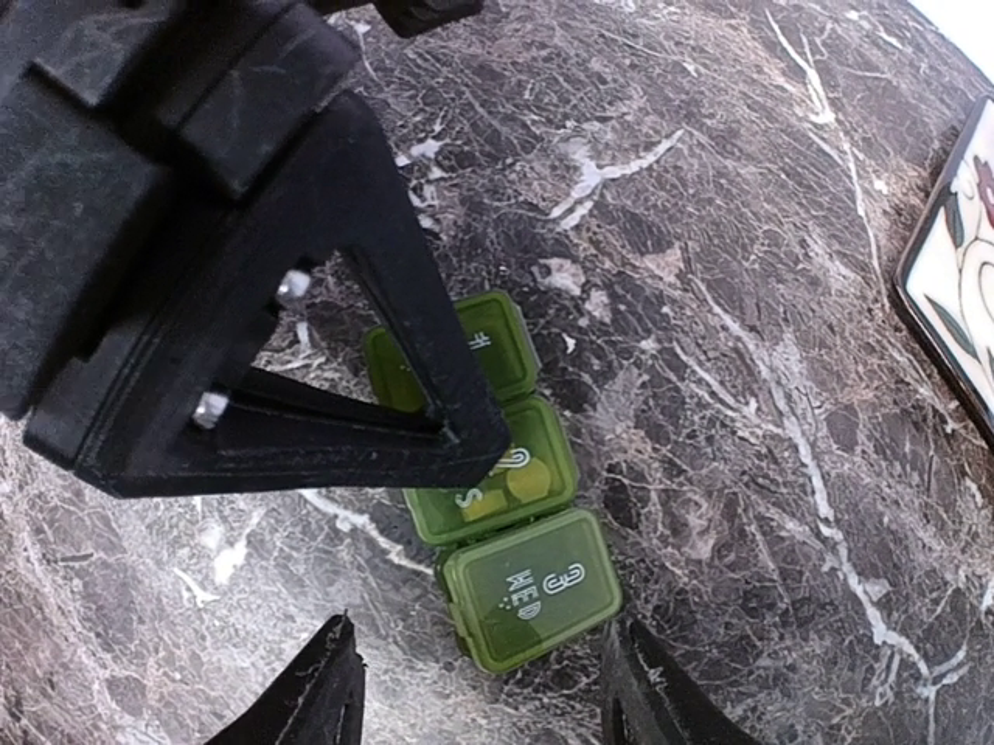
the green pill box @ [536, 585] lateral offset (metres; use signs: + is right) ... +0.011
the green pill box @ [536, 585] depth estimate (metres) ... 0.110
